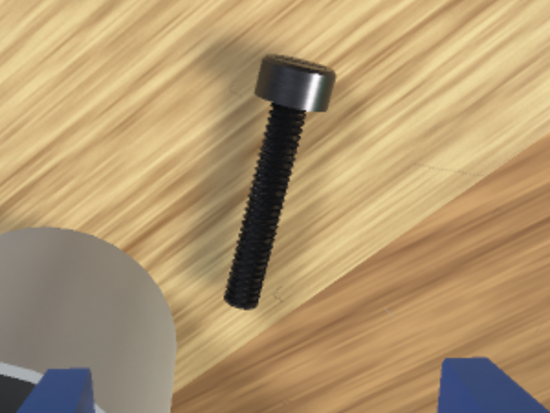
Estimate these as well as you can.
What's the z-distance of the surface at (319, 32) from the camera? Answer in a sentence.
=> I'd say 24.9 centimetres.
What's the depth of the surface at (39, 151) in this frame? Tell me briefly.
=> 25.4 centimetres.
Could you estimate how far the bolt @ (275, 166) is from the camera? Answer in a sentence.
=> I'd estimate 24.4 centimetres.
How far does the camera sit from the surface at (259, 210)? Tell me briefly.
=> Roughly 24.8 centimetres.
